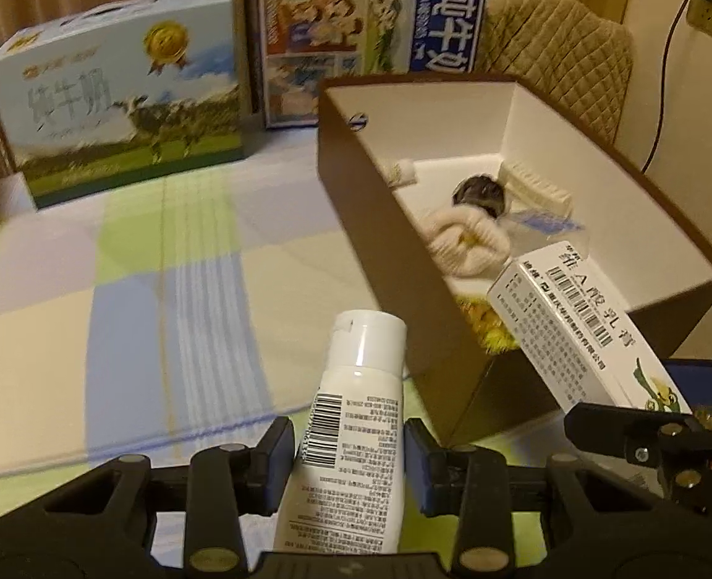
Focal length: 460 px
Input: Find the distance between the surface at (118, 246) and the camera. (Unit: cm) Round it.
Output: 42 cm
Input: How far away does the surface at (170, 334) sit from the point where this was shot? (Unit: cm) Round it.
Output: 35 cm
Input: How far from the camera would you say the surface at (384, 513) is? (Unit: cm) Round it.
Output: 13 cm
